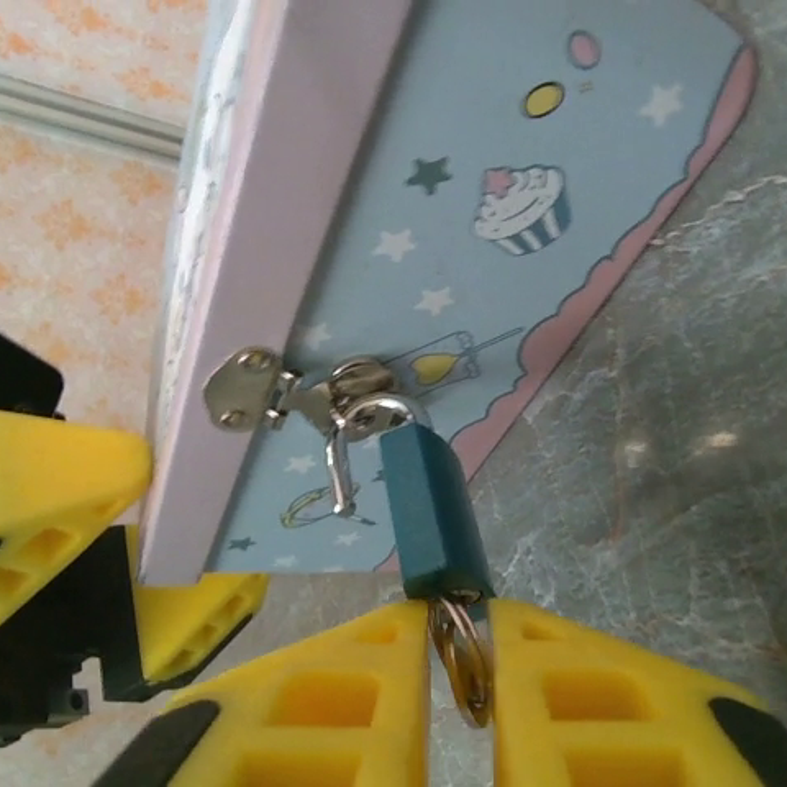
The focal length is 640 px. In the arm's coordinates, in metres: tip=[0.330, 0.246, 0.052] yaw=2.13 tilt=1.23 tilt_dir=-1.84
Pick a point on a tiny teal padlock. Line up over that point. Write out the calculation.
Tiny teal padlock: pixel (433, 520)
Going straight down, the gripper lands at: (463, 629)
Offset right in the image ≈ 0.000 m
Offset up in the image ≈ 0.015 m
Image right, in the arm's axes = (cos(yaw), sin(yaw)) = (cos(2.13), sin(2.13)) = (-0.531, 0.848)
Image up, in the arm's axes = (-sin(yaw), cos(yaw)) = (-0.848, -0.531)
Move = offset right × image right + offset up × image up = 0.000 × (-0.531, 0.848) + 0.015 × (-0.848, -0.531) = (-0.013, -0.008) m
New position = tip + move = (0.330, 0.246) + (-0.013, -0.008) = (0.317, 0.238) m
Distance to move = √((-0.013)² + (-0.008)²) = 0.015 m
Lined up already (within 0.02 m)? 0.015 < 0.02, so yes
